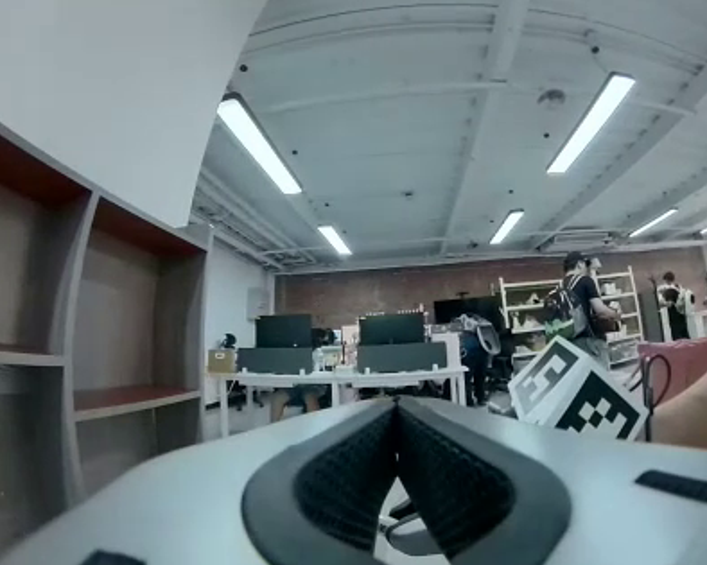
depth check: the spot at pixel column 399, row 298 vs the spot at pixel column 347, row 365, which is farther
The spot at pixel column 399, row 298.

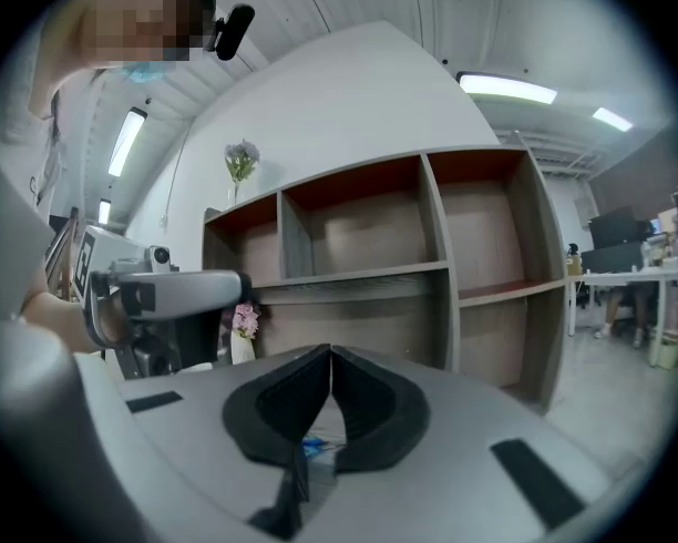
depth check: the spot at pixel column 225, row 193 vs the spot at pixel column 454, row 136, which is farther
The spot at pixel column 225, row 193.

